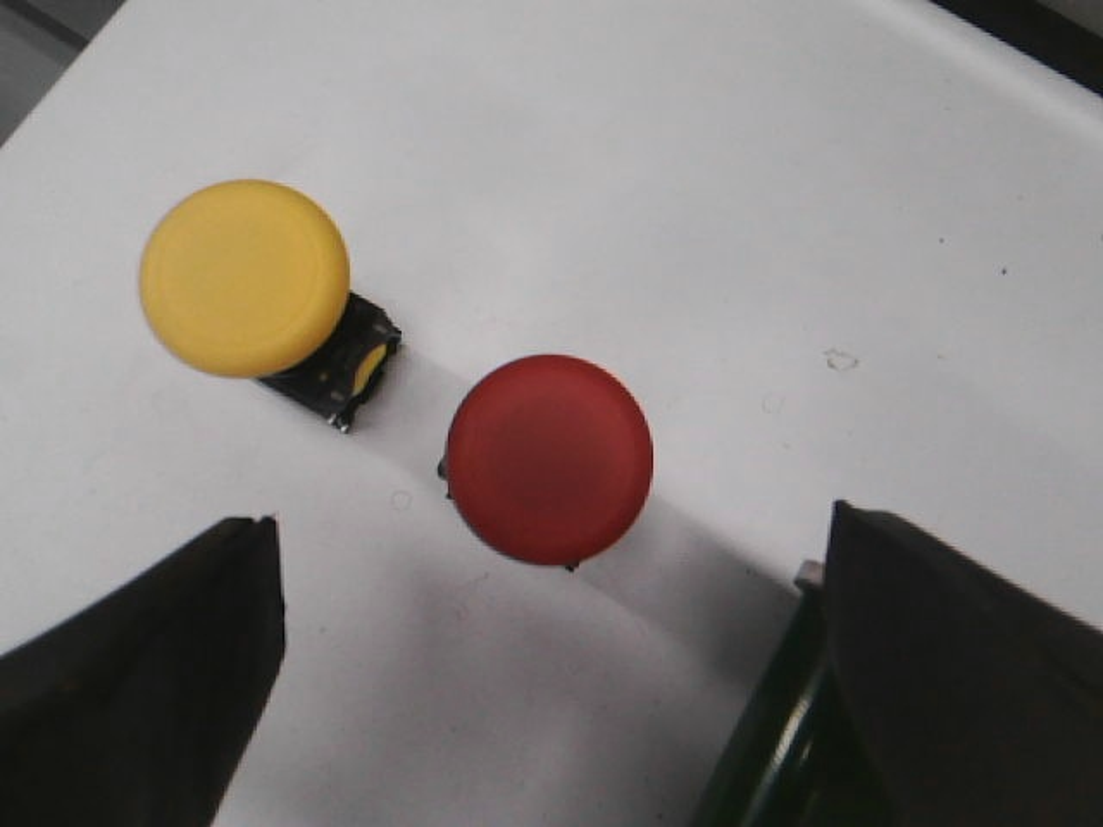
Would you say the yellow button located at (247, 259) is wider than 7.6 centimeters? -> no
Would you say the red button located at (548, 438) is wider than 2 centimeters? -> yes
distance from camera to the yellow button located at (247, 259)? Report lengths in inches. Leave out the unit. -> 6.3
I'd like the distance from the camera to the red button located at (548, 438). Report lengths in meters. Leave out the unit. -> 0.156
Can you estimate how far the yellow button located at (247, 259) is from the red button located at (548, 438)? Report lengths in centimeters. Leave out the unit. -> 6.6
